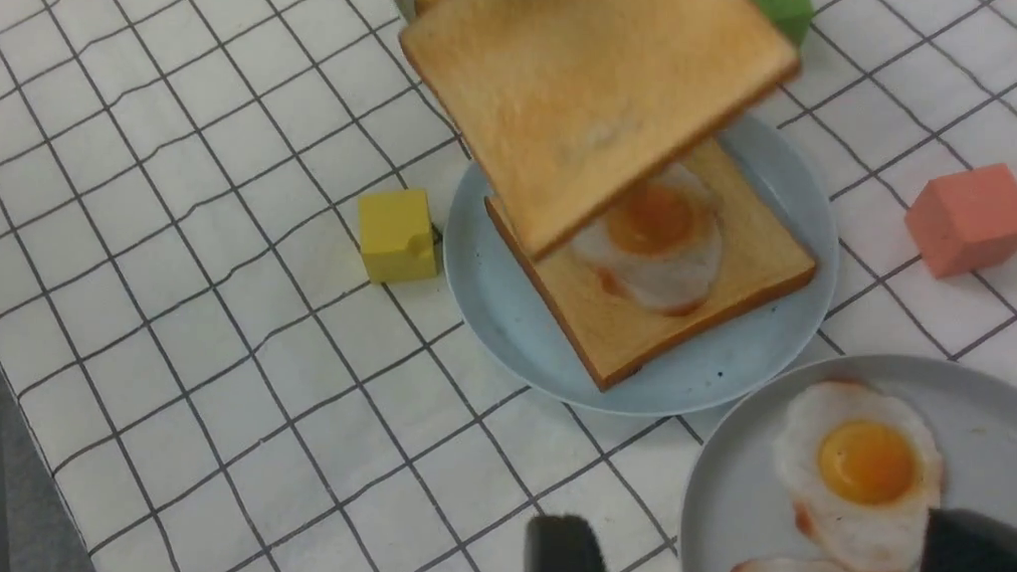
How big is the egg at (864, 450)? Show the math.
Actual span ≈ 7.9 cm
Opposite edges: (827, 553), (885, 395)
Span in the image = √((885 − 827)² + (553 − 395)²) = 168 px
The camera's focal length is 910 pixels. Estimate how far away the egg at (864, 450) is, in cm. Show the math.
Depth = focal length × actual span ÷ span in the image = 910 × 7.9 ÷ 168 = 42.8 cm
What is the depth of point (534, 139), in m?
0.362
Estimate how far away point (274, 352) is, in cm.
47.5
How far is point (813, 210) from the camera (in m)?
0.450
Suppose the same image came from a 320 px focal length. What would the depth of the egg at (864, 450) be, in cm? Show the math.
Depth = focal length × actual span ÷ span in the image = 320 × 7.9 ÷ 168 = 15.0 cm
